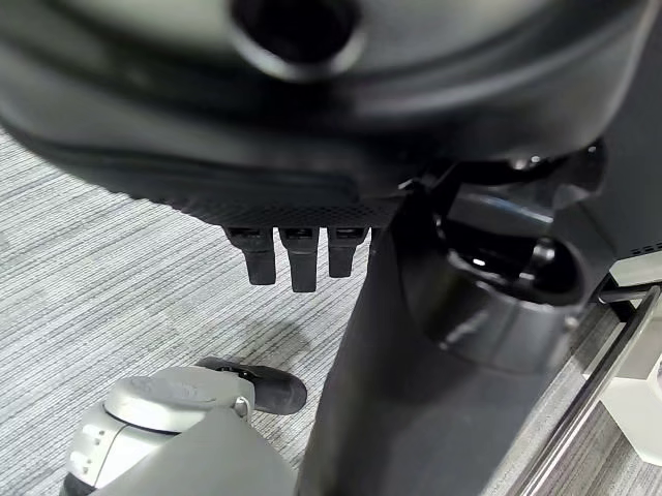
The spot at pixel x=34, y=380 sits 47.0 centimeters from the camera.
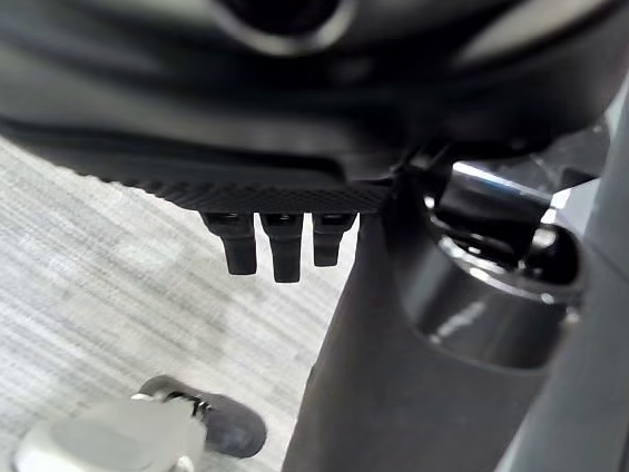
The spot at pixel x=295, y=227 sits 15.5 centimeters from the camera.
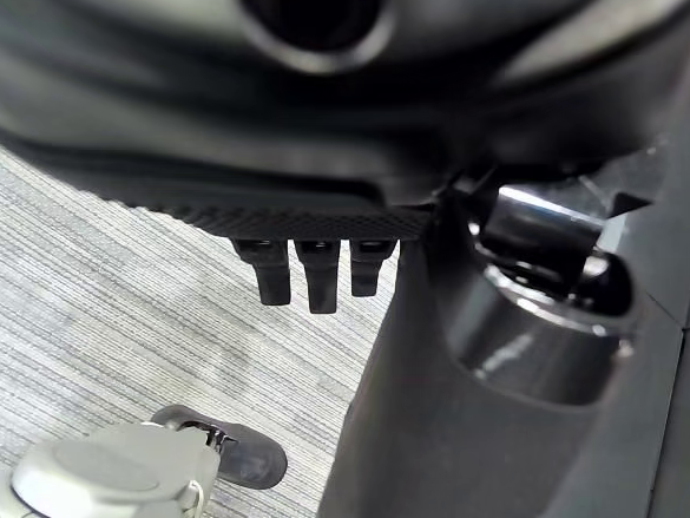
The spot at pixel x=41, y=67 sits 5.1 centimeters from the camera.
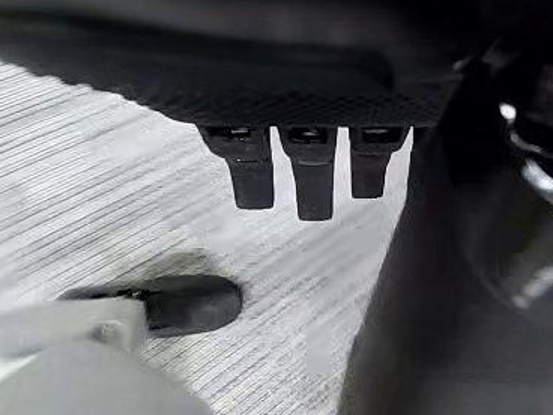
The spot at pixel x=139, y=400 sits 18.8 centimeters from the camera.
